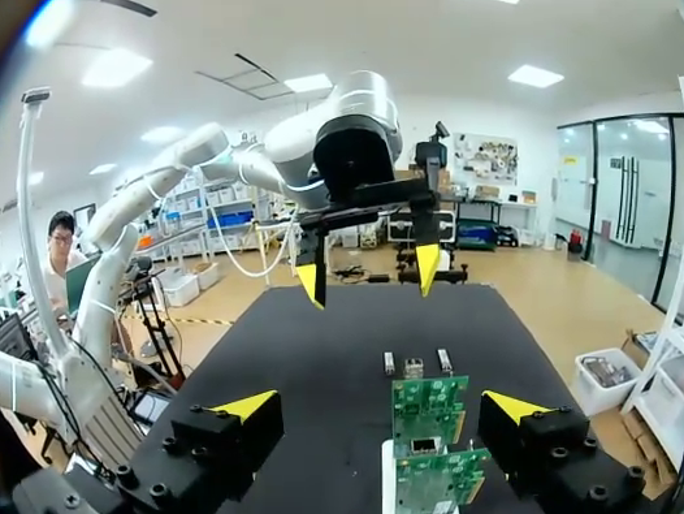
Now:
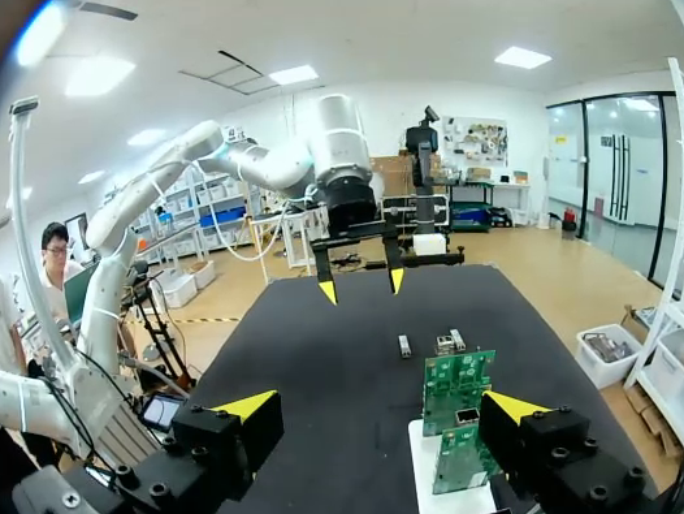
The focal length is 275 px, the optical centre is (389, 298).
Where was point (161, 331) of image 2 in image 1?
[159, 328]
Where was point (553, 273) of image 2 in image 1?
[556, 295]
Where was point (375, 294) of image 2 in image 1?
[370, 308]
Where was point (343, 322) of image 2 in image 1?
[333, 334]
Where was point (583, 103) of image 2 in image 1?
[594, 124]
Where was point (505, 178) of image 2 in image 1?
[513, 198]
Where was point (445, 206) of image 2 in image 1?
[451, 222]
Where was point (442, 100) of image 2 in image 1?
[455, 117]
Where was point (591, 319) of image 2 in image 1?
[590, 342]
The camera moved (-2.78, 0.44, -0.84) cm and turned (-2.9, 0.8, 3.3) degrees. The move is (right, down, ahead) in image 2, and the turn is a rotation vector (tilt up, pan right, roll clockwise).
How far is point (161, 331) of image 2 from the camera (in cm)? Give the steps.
Match in image 1: (159, 328)
Lens distortion: too large to triangulate
Depth by eye ~ 115.9 cm
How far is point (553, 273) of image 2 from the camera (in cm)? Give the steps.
Match in image 1: (556, 295)
Lens distortion: too large to triangulate
Depth by eye ~ 236.2 cm
